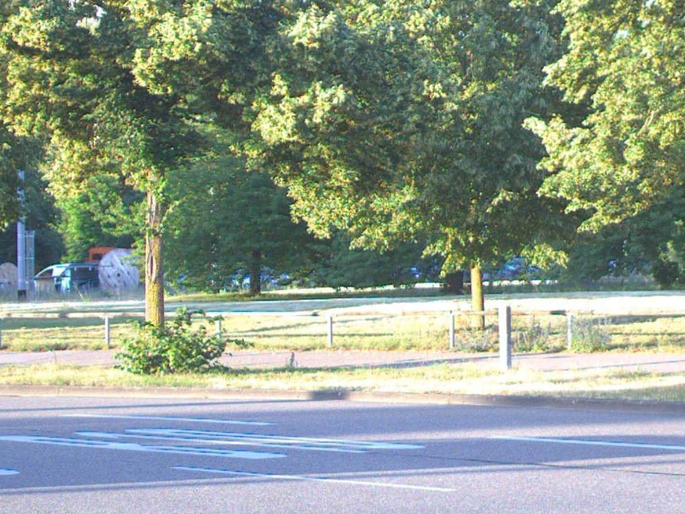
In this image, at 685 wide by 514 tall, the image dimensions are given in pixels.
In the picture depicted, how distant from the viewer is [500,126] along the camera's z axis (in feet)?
138

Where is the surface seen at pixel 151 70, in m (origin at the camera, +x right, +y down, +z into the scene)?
(-2.74, -2.65, 34.48)

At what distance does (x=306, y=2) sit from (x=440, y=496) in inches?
753

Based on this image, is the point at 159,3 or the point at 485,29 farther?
the point at 485,29

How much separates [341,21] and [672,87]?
675 cm

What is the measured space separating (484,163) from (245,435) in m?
16.8

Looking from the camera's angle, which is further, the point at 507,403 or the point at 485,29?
the point at 485,29

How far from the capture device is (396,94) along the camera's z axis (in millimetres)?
35051

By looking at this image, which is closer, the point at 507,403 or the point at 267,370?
the point at 507,403

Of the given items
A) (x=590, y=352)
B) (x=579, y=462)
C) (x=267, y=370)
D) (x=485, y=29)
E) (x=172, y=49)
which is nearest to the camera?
(x=579, y=462)

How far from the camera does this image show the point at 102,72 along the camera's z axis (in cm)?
3441

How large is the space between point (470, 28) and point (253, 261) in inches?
1587

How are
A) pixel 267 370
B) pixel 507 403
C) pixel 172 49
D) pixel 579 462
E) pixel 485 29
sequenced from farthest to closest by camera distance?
pixel 485 29
pixel 267 370
pixel 172 49
pixel 507 403
pixel 579 462

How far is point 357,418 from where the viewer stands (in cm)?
2503

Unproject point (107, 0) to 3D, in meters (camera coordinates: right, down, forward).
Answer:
(-3.39, -3.67, 34.70)

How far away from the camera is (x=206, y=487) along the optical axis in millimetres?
16727

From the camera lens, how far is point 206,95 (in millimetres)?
33398

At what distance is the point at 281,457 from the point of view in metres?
19.7

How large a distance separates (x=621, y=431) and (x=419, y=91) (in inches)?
493

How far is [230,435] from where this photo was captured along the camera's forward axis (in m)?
22.6

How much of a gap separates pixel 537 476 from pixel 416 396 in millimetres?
11354

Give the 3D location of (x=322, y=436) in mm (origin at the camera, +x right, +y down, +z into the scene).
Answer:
(-187, 1665, 22424)

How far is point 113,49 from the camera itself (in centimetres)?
3392
